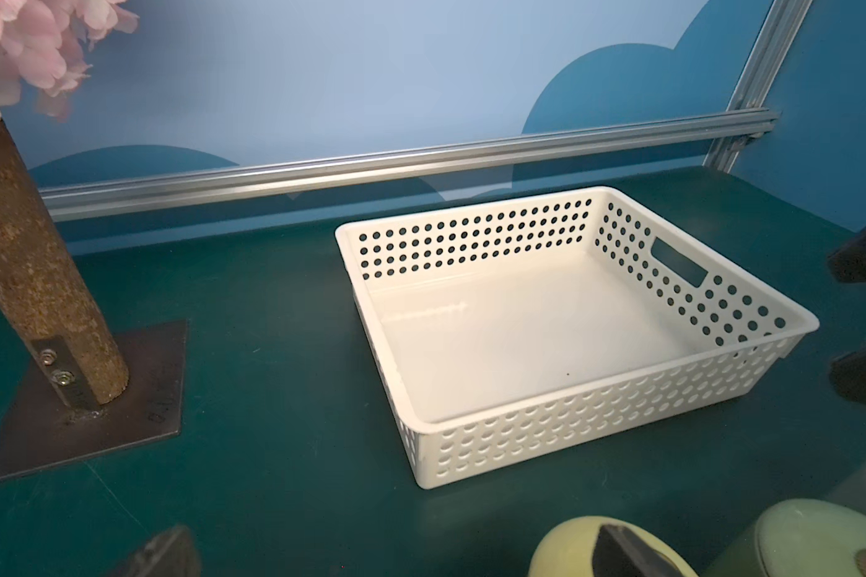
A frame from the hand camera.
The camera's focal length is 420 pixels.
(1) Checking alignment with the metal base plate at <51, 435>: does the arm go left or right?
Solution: left
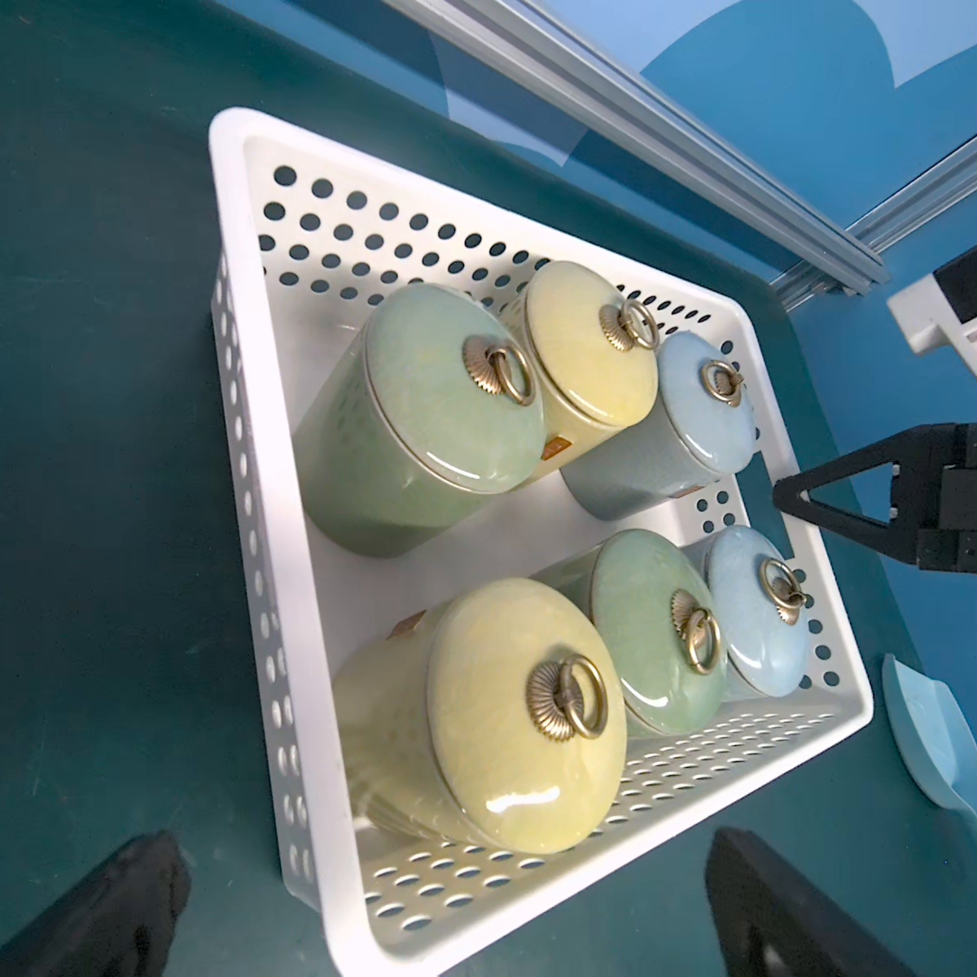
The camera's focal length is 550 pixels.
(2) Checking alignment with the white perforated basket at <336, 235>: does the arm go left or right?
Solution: left
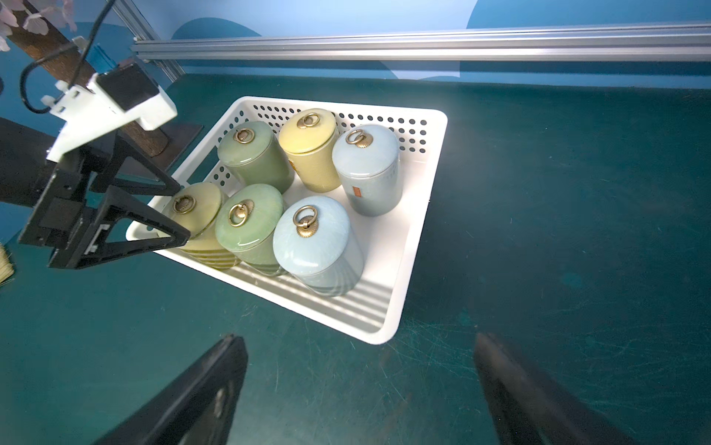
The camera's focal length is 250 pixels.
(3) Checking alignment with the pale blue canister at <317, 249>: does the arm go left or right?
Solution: left
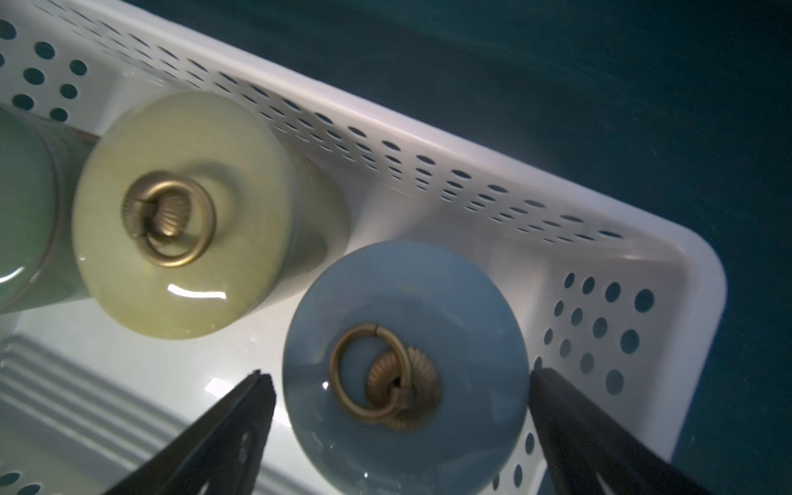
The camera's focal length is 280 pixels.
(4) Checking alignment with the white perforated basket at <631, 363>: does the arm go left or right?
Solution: right
